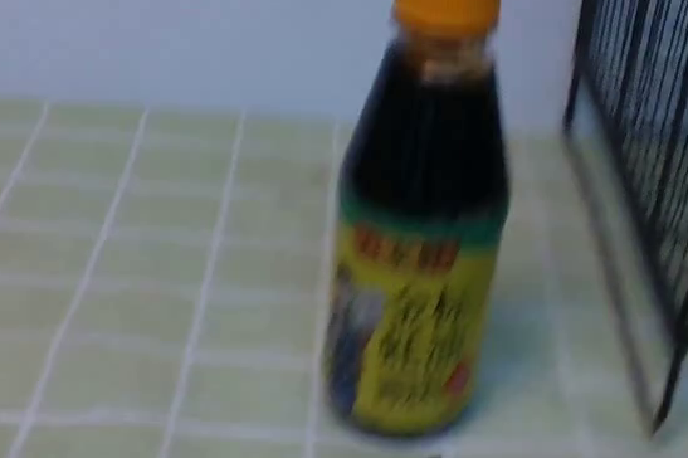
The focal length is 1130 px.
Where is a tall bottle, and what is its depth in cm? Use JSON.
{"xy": [423, 201], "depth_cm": 34.3}
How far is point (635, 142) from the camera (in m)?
0.493
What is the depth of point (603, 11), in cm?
54.2
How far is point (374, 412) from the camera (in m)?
0.383
